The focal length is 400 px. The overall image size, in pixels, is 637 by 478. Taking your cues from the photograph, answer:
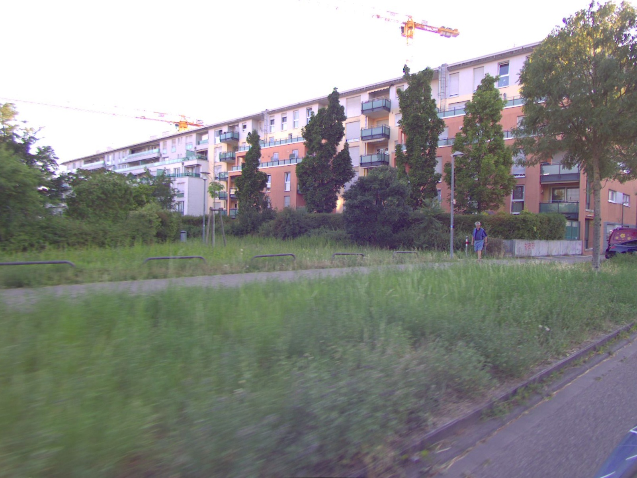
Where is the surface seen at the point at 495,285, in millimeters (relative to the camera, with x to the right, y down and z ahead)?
(3222, 810, 7159)

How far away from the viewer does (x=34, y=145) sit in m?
69.2

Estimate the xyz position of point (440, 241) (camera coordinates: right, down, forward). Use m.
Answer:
(6.66, 0.15, 21.42)

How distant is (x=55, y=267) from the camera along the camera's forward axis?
329 inches

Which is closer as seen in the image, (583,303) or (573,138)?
(583,303)

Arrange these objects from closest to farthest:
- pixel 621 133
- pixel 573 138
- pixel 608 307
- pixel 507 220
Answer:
1. pixel 608 307
2. pixel 573 138
3. pixel 621 133
4. pixel 507 220

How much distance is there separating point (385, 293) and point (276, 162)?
145 ft

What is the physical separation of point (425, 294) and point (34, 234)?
13.3 m

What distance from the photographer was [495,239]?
20.0 m

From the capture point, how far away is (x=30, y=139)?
222 ft

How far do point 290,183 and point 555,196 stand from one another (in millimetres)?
27377

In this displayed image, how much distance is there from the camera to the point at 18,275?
749 centimetres

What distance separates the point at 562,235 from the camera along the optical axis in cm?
2535

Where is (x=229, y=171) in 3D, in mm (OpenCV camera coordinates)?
(-12199, -8898, 54495)

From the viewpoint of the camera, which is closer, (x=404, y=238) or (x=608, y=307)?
(x=608, y=307)

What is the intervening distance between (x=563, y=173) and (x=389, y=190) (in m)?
16.0

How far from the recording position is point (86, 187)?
16.7 m

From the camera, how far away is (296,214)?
2977 cm

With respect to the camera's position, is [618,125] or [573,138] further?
[573,138]

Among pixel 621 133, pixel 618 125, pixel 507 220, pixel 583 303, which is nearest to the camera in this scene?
pixel 583 303

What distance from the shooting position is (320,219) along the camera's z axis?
31319mm

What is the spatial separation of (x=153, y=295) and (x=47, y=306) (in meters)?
1.21

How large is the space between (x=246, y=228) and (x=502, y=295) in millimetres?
28583
